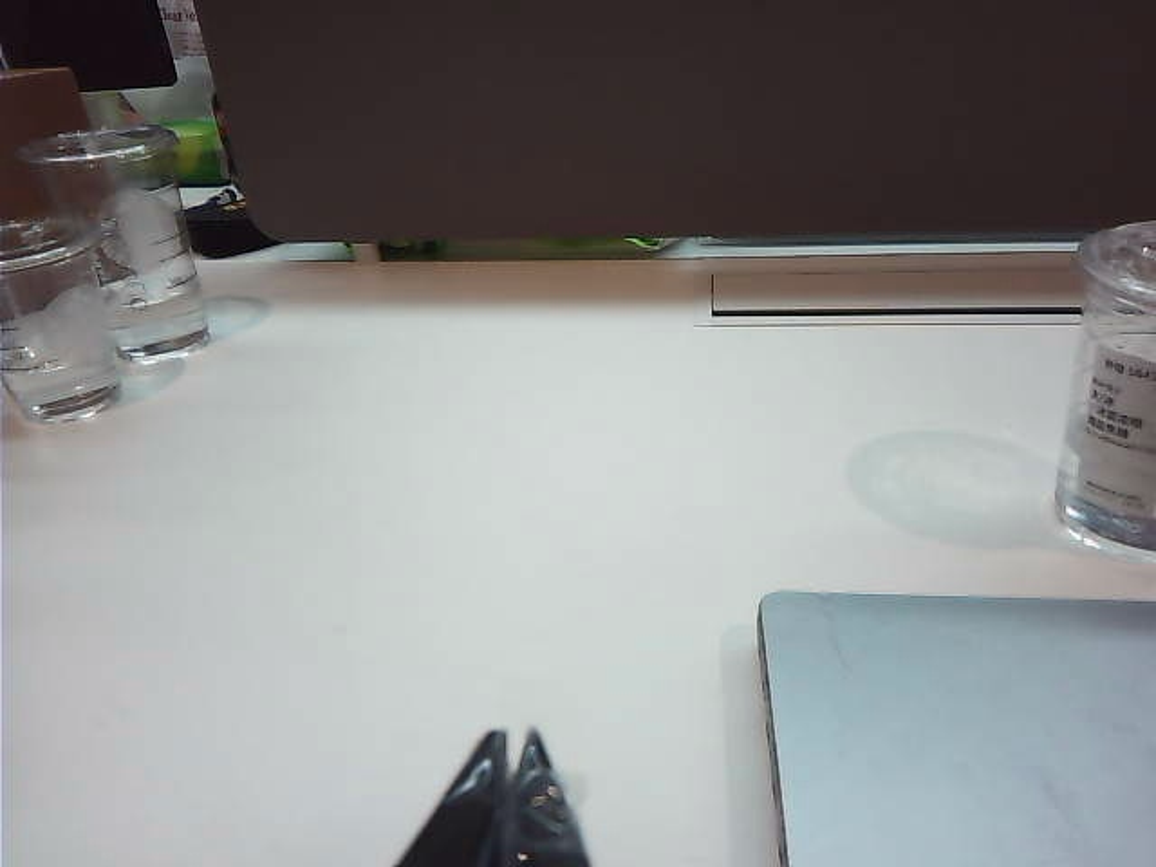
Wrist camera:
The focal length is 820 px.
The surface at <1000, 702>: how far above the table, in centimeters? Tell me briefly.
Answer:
It's 2.1 cm up.
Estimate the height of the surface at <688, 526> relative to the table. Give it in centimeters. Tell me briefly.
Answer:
Its height is 0.0 cm.
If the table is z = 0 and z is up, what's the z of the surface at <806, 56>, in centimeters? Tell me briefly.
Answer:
It's 15.6 cm up.
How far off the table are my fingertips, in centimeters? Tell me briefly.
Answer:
The tips are 14.9 cm up.
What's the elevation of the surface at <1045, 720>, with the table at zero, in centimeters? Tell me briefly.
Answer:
It's 2.1 cm up.
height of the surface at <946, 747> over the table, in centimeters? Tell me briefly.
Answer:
Its height is 2.2 cm.
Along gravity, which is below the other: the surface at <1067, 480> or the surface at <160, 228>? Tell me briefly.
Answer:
The surface at <1067, 480> is lower.
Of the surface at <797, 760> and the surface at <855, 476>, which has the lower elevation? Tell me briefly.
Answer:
It's the surface at <855, 476>.
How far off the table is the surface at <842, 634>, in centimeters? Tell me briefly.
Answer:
Its height is 2.1 cm.
